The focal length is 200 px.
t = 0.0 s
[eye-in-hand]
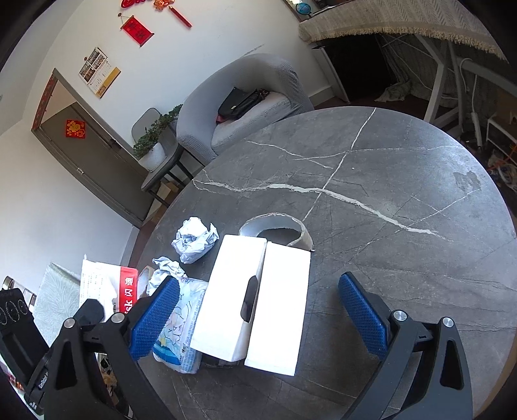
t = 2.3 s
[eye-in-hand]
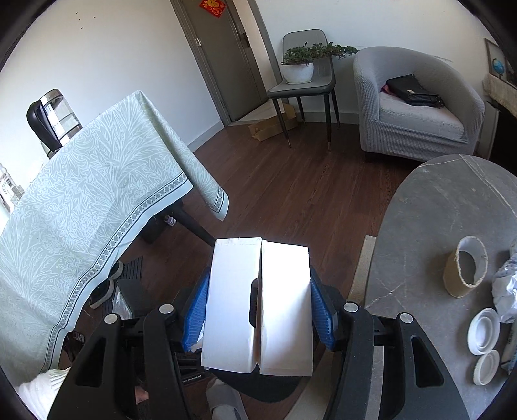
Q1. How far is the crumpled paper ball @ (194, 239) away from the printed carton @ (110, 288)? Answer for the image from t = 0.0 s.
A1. 0.104 m.

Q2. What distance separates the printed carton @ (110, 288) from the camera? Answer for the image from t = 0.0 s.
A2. 0.104 m.

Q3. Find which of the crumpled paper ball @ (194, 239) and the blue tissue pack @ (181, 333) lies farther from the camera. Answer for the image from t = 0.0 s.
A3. The crumpled paper ball.

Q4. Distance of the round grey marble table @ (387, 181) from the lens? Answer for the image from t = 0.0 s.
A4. 0.132 m.

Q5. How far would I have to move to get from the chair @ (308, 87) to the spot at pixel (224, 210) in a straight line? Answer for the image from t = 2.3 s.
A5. 0.916 m.

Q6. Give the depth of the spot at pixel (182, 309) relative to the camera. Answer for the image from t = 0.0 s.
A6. 0.125 m.

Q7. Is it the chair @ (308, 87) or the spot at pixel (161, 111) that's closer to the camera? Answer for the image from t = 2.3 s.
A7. The chair @ (308, 87).

